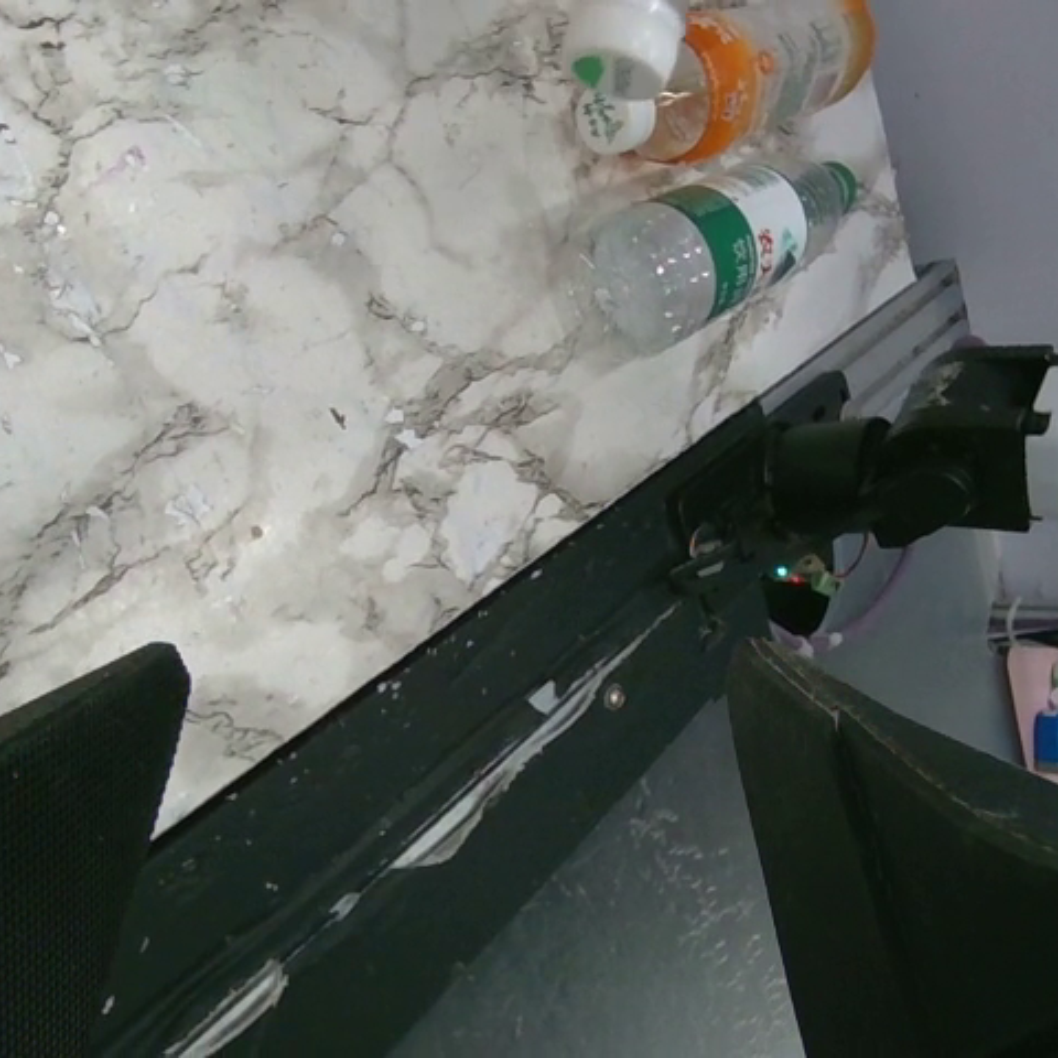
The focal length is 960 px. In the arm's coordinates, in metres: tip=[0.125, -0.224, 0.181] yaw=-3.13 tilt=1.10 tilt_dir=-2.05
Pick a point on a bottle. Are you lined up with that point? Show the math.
Bottle: at (702, 243)
Going straight down, the gripper lands at: (59, 616)
Gap right in the picture ≈ 0.237 m
Gap up in the picture ≈ 0.151 m
Picture right, in the arm's axes = (cos(yaw), sin(yaw)) = (cos(-3.13), sin(-3.13)) = (-1.000, -0.012)
Picture up, in the arm's axes = (-sin(yaw), cos(yaw)) = (0.012, -1.000)
Move = gap right × picture right + gap up × picture up = 0.237 × (-1.000, -0.012) + 0.151 × (0.012, -1.000) = (-0.235, -0.154) m
Target = tip + move = (0.125, -0.224) + (-0.235, -0.154) = (-0.110, -0.378) m
Length of the move = √((-0.235)² + (-0.154)²) = 0.281 m
Lined up (within 0.02 m)? 0.281 ≥ 0.02, so no
